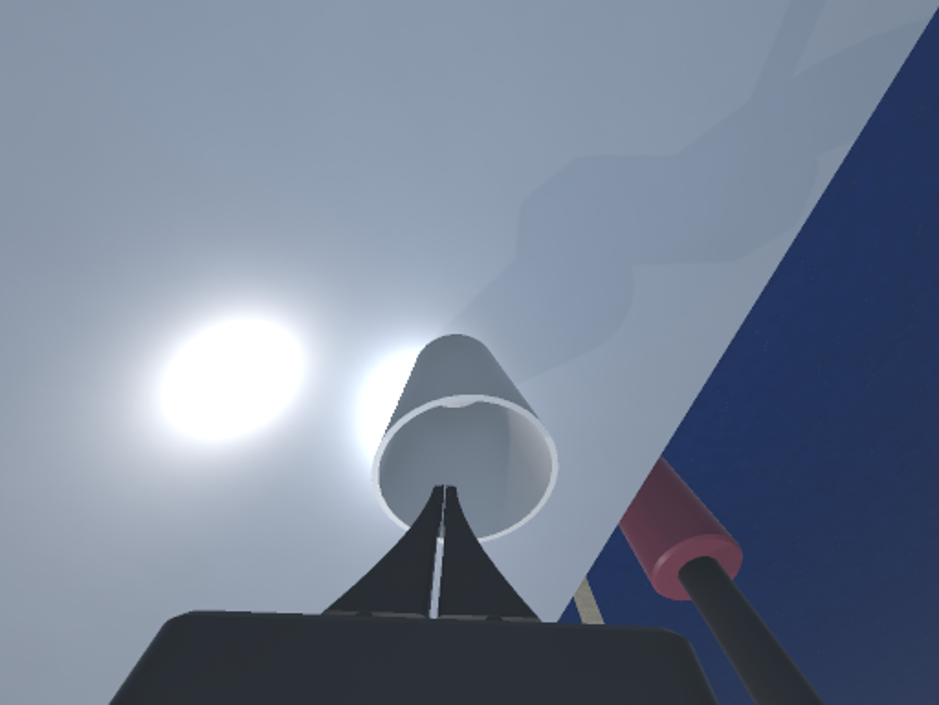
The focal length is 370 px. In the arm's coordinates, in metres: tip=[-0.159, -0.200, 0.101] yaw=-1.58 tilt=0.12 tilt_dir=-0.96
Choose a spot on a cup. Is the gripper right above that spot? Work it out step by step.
Cup: pixel (464, 443)
Going straight down, the gripper lands at: (441, 367)
Error right in the image ≈ 0.015 m
Error up in the image ≈ -0.038 m
Image right, in the arm's axes = (cos(yaw), sin(yaw)) = (cos(-1.58), sin(-1.58)) = (-0.009, -1.000)
Image up, in the arm's axes = (-sin(yaw), cos(yaw)) = (1.000, -0.009)
Move = error right · image right + error up · image up = 0.015 · (-0.009, -1.000) + (-0.038) · (1.000, -0.009) = (-0.038, -0.015) m
New position = tip + move = (-0.159, -0.200) + (-0.038, -0.015) = (-0.197, -0.215) m
Length of the move = √((-0.038)² + (-0.015)²) = 0.041 m
Lined up (within 0.02 m)? 0.041 ≥ 0.02, so no
